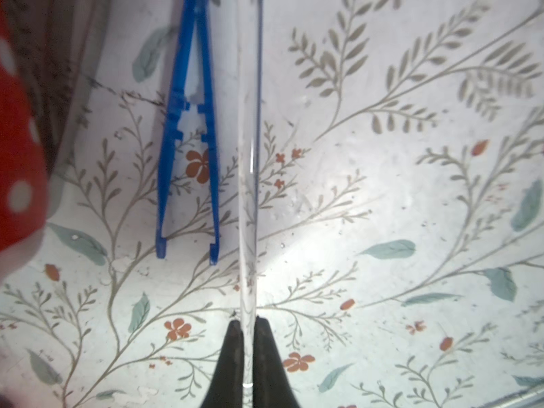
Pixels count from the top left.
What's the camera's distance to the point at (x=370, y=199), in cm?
about 10.4 cm
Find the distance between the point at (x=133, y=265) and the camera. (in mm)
about 104 mm
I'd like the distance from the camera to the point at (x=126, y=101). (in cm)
about 7.8 cm
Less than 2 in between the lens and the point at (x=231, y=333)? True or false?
false
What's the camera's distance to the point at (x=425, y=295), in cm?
about 12.9 cm
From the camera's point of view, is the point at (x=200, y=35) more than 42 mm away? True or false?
true
